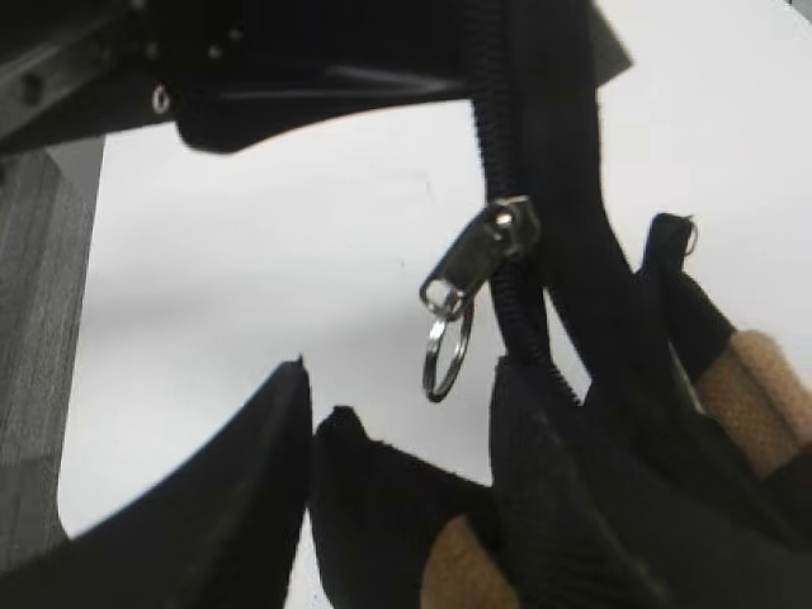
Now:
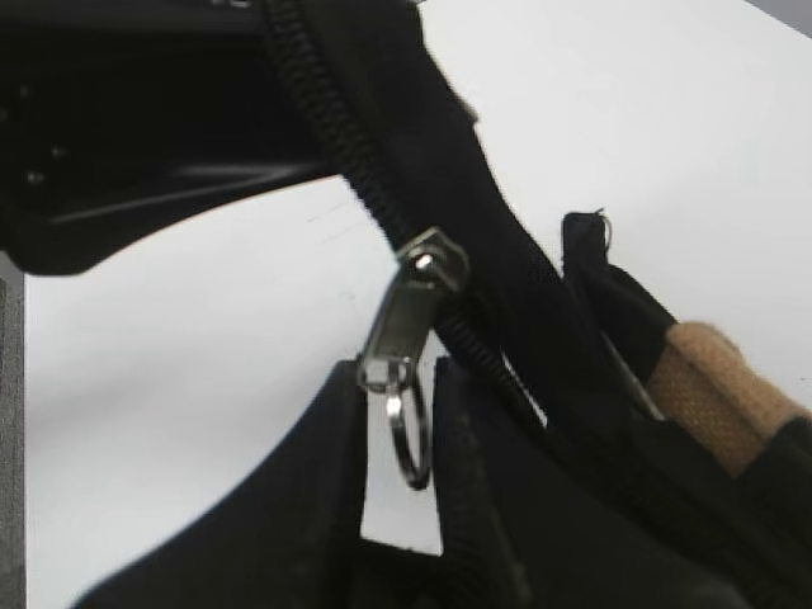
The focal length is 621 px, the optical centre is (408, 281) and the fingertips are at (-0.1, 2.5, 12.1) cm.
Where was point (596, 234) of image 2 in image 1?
[681, 238]
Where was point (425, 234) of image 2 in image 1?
[516, 198]
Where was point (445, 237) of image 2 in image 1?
[531, 208]
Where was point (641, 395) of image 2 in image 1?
[688, 391]
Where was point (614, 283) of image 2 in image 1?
[689, 284]
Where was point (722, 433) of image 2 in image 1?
[760, 436]
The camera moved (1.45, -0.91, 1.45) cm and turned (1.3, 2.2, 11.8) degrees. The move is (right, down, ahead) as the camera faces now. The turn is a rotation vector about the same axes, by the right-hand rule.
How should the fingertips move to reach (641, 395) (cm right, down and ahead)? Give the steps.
In image 1: (688, 391)
Lens distortion: small
With the camera's turn undone = (688, 391) rotated by (-1.3, -2.2, -11.8) degrees = (678, 347)
Shift in y = 347 - 395 = -48 px
Pixels from centre = 347 - 281 = 66 px
Depth = (focal length × move down - pixels from centre × move ahead) / shift = (621 × (-0.91) - 66 × 1.45) / (-48) = (-565.11 - 95.7) / (-48) = -660.81 / (-48) = 13.8 cm
Right of the camera = (x - centre x) × depth / focal length = (641 - 408) × 13.8 / 621 = 5.2 cm
Down from the camera = (y - centre y) × depth / focal length = (395 - 281) × 13.8 / 621 = 2.5 cm
From the fingertips = (right, down, depth) - fingertips = (5.2, 2.5, 13.8) - (-0.1, 2.5, 12.1) = (5.3, 0.0, 1.7) cm
Between the fingers? no
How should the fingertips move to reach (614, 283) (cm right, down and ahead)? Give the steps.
In image 1: (689, 284)
Lens distortion: small
With the camera's turn undone = (689, 284) rotated by (-1.3, -2.2, -11.8) degrees = (657, 244)
Shift in x = 657 - 614 = 43 px
Pixels from centre = 657 - 408 = 249 px
Depth = (focal length × move right - pixels from centre × move ahead) / shift = (621 × 1.45 - 249 × 1.45) / 43 = (900.45 - 361.05) / 43 = 539.4 / 43 = 12.5 cm
Right of the camera = (x - centre x) × depth / focal length = (614 - 408) × 12.5 / 621 = 4.1 cm
Down from the camera = (y - centre y) × depth / focal length = (283 - 281) × 12.5 / 621 = 0.0 cm
From the fingertips = (right, down, depth) - fingertips = (4.1, 0.0, 12.5) - (-0.1, 2.5, 12.1) = (4.2, -2.5, 0.4) cm
Between the fingers? no
